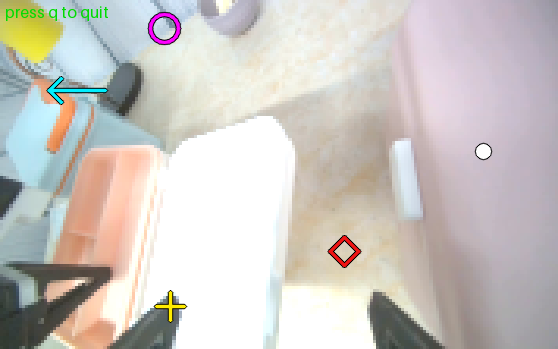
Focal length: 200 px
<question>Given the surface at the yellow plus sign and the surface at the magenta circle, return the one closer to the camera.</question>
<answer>surface at the yellow plus sign</answer>
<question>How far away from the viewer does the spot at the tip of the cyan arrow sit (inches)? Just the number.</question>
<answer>12.5</answer>
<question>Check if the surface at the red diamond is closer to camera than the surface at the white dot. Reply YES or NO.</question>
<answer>NO</answer>
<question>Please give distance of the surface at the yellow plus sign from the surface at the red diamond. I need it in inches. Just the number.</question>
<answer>8.0</answer>
